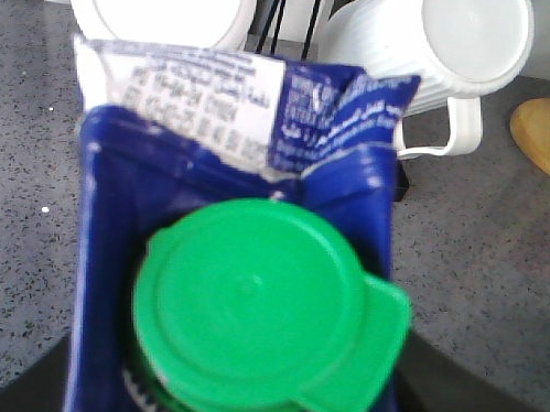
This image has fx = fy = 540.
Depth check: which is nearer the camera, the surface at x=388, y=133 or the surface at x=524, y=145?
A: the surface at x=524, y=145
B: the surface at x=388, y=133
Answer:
B: the surface at x=388, y=133
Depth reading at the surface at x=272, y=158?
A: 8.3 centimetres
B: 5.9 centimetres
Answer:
A: 8.3 centimetres
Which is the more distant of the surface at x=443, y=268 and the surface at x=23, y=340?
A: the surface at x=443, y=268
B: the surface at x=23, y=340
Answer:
A: the surface at x=443, y=268
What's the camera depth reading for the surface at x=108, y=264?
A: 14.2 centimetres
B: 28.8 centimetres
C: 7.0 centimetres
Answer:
C: 7.0 centimetres
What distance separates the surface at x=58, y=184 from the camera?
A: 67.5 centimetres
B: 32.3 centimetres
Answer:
B: 32.3 centimetres
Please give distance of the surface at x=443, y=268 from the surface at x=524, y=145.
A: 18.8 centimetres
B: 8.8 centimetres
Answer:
A: 18.8 centimetres
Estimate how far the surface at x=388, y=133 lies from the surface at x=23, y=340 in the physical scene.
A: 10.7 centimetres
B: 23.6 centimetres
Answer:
B: 23.6 centimetres
